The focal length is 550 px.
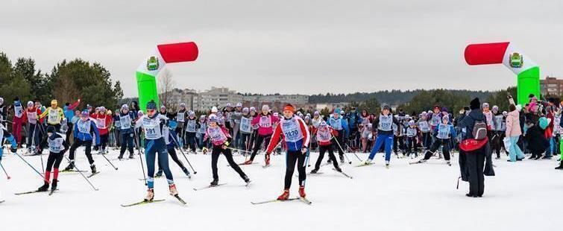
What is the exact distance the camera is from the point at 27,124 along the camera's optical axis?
68.4ft

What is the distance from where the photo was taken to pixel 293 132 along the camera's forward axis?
973 cm

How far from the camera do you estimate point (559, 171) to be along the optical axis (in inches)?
546

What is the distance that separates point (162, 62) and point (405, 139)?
35.0ft

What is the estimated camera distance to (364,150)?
78.6 ft

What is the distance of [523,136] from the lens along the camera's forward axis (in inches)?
742

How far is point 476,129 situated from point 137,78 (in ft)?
54.9

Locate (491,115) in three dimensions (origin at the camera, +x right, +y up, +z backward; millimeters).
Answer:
(5897, -10, -15586)

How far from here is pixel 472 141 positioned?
10102 mm

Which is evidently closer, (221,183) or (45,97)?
(221,183)

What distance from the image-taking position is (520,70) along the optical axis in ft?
69.7

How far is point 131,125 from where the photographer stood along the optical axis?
17.6 meters

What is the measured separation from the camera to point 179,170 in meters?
15.1

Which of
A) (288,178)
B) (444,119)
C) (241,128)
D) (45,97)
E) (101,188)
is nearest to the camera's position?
(288,178)

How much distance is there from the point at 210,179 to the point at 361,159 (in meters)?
7.15

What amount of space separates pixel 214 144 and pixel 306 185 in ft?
7.07

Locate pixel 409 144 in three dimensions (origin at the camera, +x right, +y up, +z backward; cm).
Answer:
(473, -106, -2053)

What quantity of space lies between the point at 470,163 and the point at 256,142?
896 centimetres

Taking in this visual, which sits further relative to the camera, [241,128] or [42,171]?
[241,128]

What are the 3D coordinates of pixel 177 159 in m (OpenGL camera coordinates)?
(-2.44, -1.02, -12.97)

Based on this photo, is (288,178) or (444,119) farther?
(444,119)

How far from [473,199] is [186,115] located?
14895 mm

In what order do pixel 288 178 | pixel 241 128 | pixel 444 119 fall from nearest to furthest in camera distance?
1. pixel 288 178
2. pixel 444 119
3. pixel 241 128
